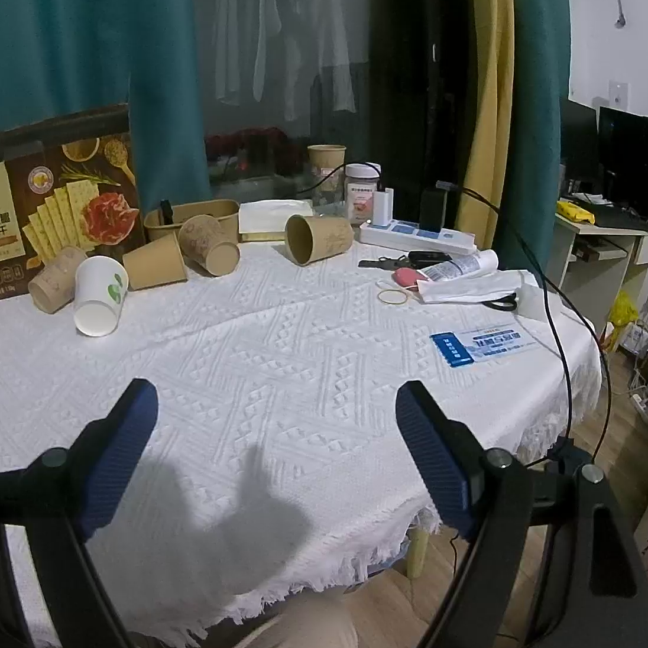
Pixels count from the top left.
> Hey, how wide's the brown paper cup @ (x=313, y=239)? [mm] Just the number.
61
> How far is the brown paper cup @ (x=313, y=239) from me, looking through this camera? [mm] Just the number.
498
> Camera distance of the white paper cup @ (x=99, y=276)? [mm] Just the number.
402
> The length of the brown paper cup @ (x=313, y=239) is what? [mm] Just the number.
103
